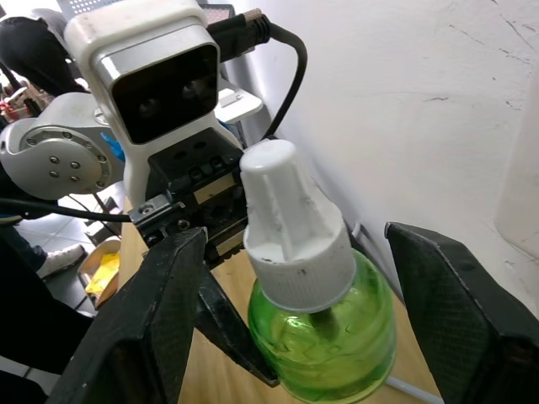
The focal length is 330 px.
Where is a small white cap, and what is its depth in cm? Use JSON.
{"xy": [296, 243], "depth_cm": 8.4}
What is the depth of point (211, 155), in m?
0.139
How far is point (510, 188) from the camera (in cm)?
14.2
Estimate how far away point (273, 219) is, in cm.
8.6
